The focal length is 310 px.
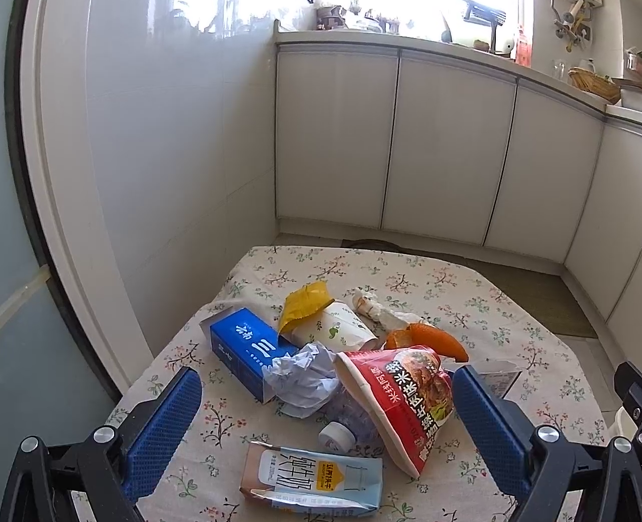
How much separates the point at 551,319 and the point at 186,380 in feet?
3.64

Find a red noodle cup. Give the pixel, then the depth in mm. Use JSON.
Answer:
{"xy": [399, 404], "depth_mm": 233}

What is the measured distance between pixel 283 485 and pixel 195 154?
2.008 feet

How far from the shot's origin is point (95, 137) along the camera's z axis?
0.32 metres

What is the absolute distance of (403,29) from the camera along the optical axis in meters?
1.19

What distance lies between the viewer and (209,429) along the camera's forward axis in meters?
0.27

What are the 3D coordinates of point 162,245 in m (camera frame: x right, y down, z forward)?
(-0.301, -0.033, 0.534)

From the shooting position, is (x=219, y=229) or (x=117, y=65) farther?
(x=219, y=229)

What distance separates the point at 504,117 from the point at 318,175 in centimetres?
67.8

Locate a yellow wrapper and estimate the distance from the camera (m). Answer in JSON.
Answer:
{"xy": [303, 303], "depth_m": 0.362}

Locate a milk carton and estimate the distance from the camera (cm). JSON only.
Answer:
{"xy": [313, 479], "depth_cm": 21.5}

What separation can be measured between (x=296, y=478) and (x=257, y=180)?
0.88 m

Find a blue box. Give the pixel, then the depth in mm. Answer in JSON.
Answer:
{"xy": [243, 353], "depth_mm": 318}

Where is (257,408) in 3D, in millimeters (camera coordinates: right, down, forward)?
(-70, 157, 302)

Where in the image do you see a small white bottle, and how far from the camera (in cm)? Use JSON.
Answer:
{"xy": [339, 436], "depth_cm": 24.1}

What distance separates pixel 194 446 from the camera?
25.3 centimetres

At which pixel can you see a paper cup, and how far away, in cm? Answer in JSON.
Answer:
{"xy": [339, 331], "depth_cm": 34.0}

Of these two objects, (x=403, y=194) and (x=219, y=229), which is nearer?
(x=219, y=229)

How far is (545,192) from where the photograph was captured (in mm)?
889

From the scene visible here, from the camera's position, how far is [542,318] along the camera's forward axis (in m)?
0.83

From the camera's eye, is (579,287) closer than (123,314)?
No

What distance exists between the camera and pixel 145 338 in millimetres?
496

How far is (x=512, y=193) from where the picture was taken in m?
0.93
